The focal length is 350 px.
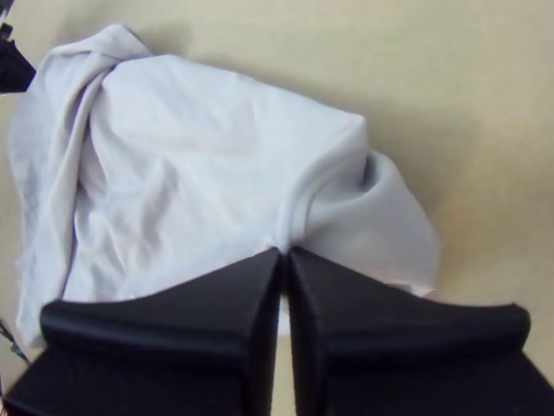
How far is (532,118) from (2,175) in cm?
68.3

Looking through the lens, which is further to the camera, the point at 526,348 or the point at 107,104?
the point at 107,104

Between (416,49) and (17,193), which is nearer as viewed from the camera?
(416,49)

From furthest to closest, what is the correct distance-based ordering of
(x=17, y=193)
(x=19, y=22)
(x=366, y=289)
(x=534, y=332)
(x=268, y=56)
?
(x=19, y=22) → (x=17, y=193) → (x=268, y=56) → (x=534, y=332) → (x=366, y=289)

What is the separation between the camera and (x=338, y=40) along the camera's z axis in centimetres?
24.5

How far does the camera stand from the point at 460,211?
0.21 m

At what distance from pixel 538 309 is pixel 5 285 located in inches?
26.68

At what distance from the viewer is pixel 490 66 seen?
0.20 metres

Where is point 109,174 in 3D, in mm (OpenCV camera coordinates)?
(-159, -28, 299)

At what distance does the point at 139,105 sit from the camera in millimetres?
257

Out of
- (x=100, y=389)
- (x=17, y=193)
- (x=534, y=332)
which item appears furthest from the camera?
(x=17, y=193)

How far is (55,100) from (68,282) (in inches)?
8.03

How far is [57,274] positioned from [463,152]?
0.41 meters

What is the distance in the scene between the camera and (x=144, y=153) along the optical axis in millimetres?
276

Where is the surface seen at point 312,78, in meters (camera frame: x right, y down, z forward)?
(0.027, -0.099, 0.252)

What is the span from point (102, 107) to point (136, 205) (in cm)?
10.3

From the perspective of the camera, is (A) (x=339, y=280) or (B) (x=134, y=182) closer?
(A) (x=339, y=280)

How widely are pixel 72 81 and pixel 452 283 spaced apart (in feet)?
1.27

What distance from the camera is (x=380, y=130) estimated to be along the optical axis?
0.23 metres

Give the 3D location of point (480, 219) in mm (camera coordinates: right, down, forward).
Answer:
(138, 11, 207)

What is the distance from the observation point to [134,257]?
284mm

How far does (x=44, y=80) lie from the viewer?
1.087 feet

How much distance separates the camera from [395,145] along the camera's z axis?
9.00 inches
